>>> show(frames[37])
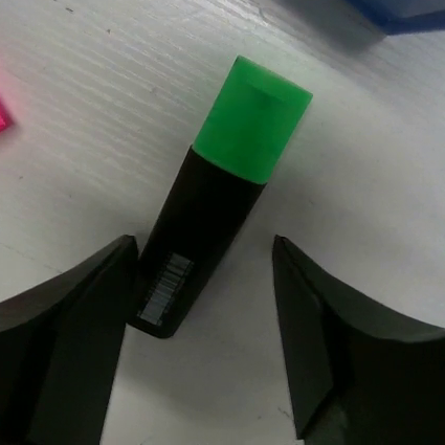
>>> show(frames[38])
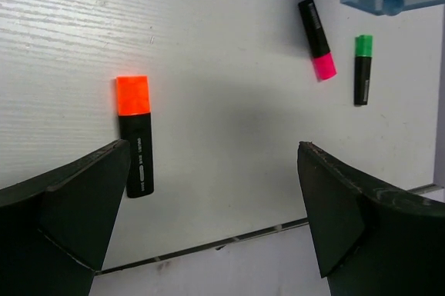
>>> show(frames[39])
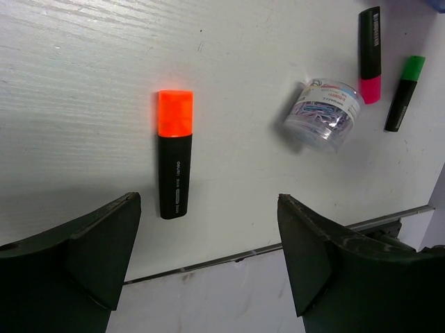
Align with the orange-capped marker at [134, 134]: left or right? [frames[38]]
left
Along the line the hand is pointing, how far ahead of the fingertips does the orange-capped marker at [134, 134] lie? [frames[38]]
0.065 metres
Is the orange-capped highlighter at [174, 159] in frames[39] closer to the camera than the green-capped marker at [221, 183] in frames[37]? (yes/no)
no
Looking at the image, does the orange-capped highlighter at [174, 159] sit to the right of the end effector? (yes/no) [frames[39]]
no
